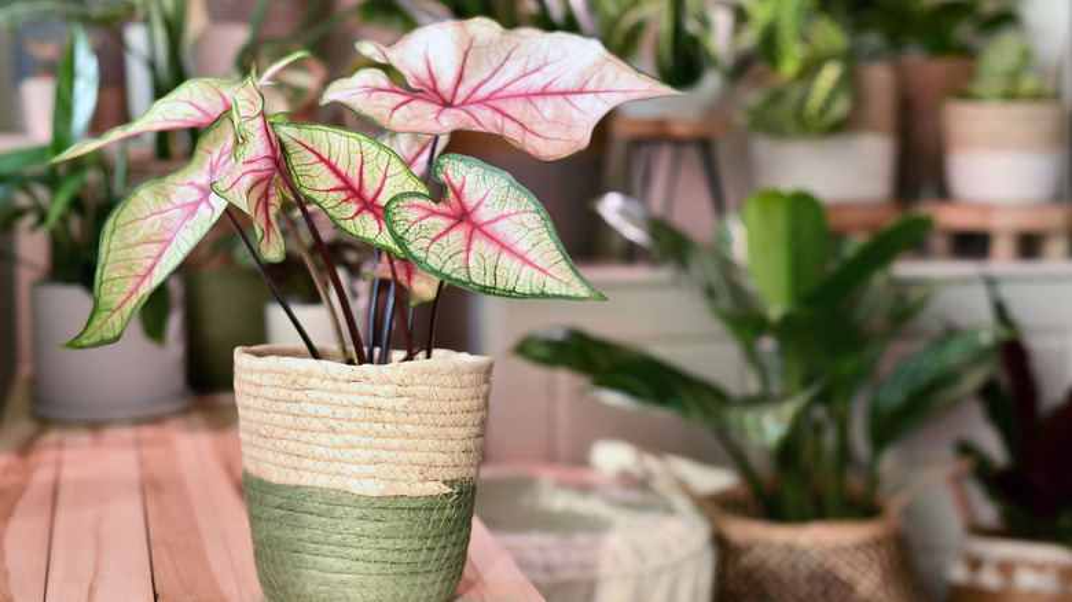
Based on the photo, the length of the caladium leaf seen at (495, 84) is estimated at 21 cm.
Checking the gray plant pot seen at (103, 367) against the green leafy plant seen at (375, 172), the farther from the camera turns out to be the gray plant pot.
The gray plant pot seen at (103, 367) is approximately 16 cm in width.
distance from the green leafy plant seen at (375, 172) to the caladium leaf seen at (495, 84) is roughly 9 cm
